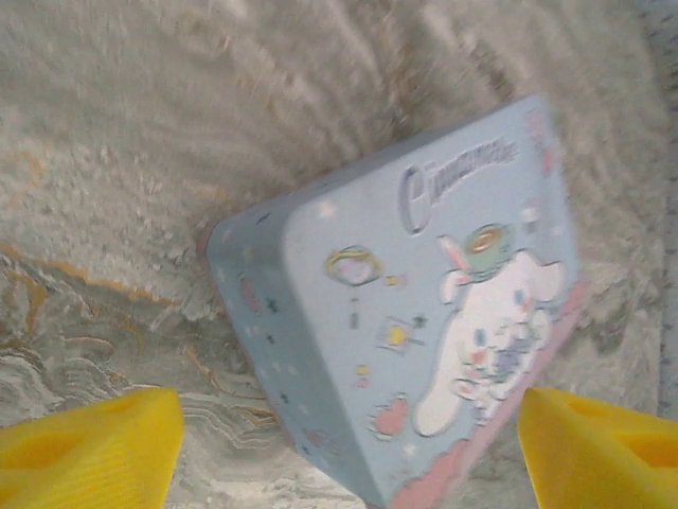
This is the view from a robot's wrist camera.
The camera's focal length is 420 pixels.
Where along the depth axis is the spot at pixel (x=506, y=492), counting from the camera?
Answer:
roughly 33.0cm
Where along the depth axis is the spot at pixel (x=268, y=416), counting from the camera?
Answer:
roughly 19.6cm
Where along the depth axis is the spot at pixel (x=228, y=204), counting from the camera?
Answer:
roughly 18.4cm
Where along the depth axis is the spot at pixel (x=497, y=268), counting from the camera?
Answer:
roughly 18.2cm
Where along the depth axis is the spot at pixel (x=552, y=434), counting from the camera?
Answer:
roughly 7.9cm
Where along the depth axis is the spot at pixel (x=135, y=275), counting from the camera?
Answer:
roughly 16.0cm
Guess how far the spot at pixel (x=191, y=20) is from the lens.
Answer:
roughly 17.3cm
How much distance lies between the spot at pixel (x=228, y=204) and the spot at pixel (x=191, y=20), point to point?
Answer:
roughly 7.8cm
